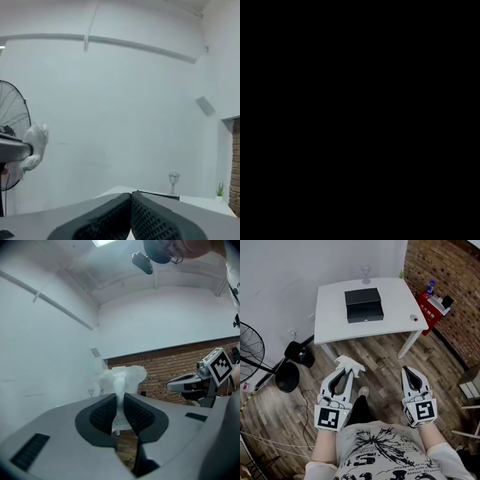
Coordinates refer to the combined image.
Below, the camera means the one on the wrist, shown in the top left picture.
Compare the depth of point (65, 12) and point (64, 148); which is closer to the camera? Point (64, 148).
Compare the depth of point (210, 9) and point (127, 177); which is closer to the camera? Point (127, 177).
Compare the depth of point (148, 183) and point (206, 35); which is closer to the camera? Point (148, 183).
